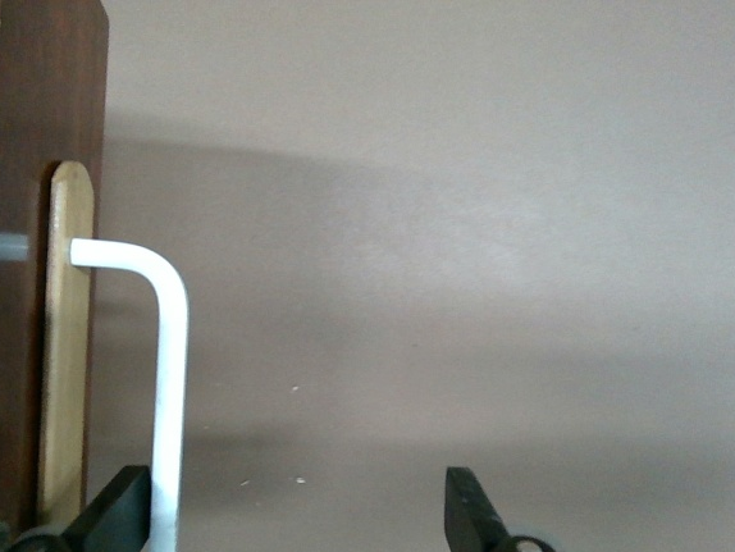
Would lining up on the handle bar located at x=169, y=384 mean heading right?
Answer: No.
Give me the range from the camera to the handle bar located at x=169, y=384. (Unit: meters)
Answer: Approx. 0.135 m.
